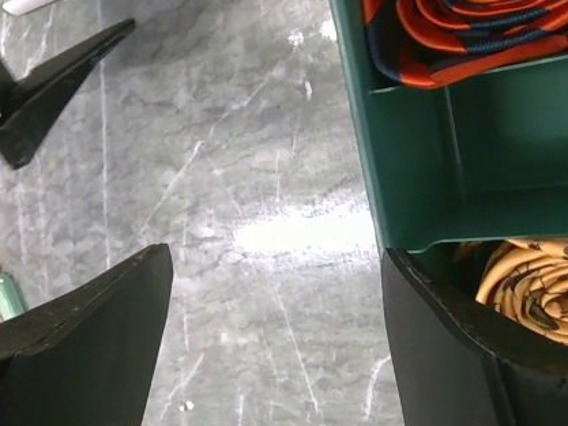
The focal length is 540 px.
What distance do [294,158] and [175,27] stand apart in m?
0.107

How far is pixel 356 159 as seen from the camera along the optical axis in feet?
0.923

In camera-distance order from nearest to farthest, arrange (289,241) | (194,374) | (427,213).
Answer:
(427,213), (289,241), (194,374)

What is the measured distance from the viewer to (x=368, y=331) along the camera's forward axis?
31.1 cm

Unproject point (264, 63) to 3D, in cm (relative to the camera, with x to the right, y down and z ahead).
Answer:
(-1.0, -8.2, 29.1)

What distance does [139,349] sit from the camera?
0.398ft

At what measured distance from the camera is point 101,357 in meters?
0.098

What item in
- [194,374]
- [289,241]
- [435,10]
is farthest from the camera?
[194,374]

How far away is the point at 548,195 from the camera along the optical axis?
22.3 centimetres

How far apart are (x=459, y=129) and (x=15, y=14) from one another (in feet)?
1.065

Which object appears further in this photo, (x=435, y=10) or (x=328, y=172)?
(x=328, y=172)

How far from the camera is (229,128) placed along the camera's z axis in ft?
1.038

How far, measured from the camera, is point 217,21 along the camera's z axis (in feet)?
0.979

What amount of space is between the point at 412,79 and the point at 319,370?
8.58 inches

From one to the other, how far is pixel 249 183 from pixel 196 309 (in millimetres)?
110

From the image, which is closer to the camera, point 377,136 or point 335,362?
point 377,136

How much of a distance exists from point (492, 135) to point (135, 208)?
246 mm

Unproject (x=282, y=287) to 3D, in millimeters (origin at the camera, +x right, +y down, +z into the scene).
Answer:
(-1, 46, 333)

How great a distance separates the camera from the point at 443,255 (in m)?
0.229

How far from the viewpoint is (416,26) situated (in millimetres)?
192

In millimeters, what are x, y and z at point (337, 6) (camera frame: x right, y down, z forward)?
(18, -69, 175)

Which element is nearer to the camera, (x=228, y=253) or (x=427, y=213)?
(x=427, y=213)

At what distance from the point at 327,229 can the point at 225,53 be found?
4.55 inches
